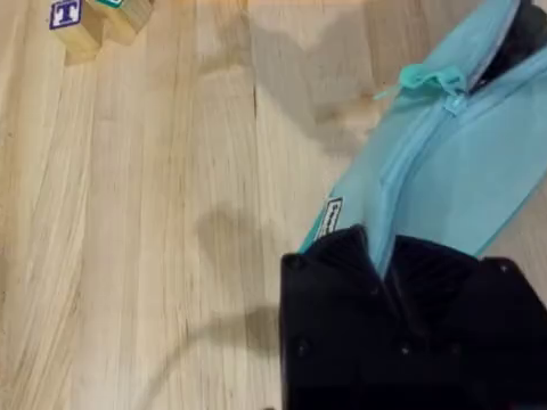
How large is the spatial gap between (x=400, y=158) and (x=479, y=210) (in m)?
0.06

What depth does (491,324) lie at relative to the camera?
129 millimetres

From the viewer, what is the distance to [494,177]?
20.4 centimetres

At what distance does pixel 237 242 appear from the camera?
290 mm

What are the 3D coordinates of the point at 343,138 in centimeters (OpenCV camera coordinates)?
(5.0, -4.8, 29.9)

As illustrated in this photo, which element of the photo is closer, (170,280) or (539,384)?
(539,384)

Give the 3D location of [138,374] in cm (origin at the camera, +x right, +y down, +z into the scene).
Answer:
(-9.0, 11.2, 27.5)

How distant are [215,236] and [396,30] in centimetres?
20.7

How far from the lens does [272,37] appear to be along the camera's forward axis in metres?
0.34

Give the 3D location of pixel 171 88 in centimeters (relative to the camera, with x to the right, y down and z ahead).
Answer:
(-8.4, -9.6, 34.1)

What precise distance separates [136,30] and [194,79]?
0.08 metres

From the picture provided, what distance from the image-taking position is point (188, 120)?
329mm

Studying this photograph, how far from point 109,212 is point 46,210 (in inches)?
2.22

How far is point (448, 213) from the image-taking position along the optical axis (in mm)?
203

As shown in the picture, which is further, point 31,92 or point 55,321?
point 31,92

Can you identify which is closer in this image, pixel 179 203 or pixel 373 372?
pixel 373 372

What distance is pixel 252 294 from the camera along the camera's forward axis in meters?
0.28

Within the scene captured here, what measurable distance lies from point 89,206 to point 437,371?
28.8 centimetres

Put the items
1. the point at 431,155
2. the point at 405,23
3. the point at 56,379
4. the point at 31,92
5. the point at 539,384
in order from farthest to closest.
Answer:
1. the point at 31,92
2. the point at 405,23
3. the point at 56,379
4. the point at 431,155
5. the point at 539,384

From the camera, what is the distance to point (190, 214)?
11.94 inches

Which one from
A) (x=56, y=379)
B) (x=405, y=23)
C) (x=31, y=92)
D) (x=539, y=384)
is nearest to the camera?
(x=539, y=384)

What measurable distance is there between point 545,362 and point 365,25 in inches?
11.15

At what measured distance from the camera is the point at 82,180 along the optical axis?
330mm
